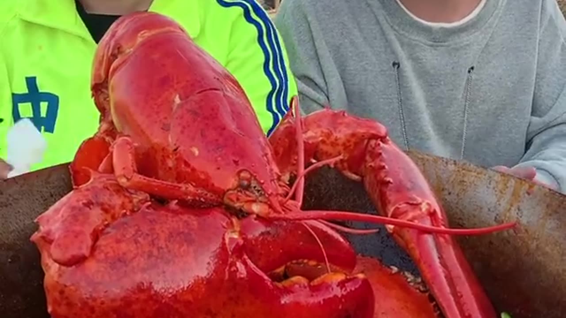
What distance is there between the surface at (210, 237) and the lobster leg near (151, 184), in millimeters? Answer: 93 millimeters
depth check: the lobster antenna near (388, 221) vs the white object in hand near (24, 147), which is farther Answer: the white object in hand
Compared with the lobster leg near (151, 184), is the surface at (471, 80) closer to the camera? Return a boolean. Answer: false
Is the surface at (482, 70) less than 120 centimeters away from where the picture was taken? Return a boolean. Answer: false
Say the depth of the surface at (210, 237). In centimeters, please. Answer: 127.2 centimeters
